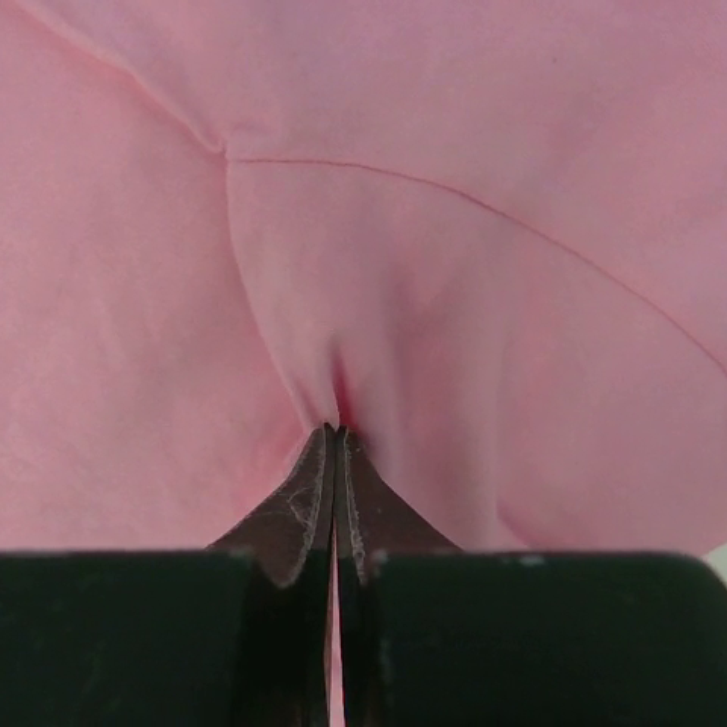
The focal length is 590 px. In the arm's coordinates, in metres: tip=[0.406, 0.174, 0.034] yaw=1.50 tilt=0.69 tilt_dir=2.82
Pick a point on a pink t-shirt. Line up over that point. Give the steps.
Pink t-shirt: at (90, 303)
Spot straight below the gripper: (324, 428)
Error right in the picture ≈ -0.060 m
Error up in the picture ≈ 0.036 m
Picture right, in the arm's axes = (cos(yaw), sin(yaw)) = (cos(1.50), sin(1.50)) = (0.071, 0.997)
Picture up, in the arm's axes = (-sin(yaw), cos(yaw)) = (-0.997, 0.071)
Move = error right × picture right + error up × picture up = -0.060 × (0.071, 0.997) + 0.036 × (-0.997, 0.071) = (-0.040, -0.057) m
Target = tip + move = (0.406, 0.174) + (-0.040, -0.057) = (0.366, 0.117) m
Distance to move = √((-0.040)² + (-0.057)²) = 0.070 m
Lined up before moving (within 0.02 m)? 0.070 ≥ 0.02, so no
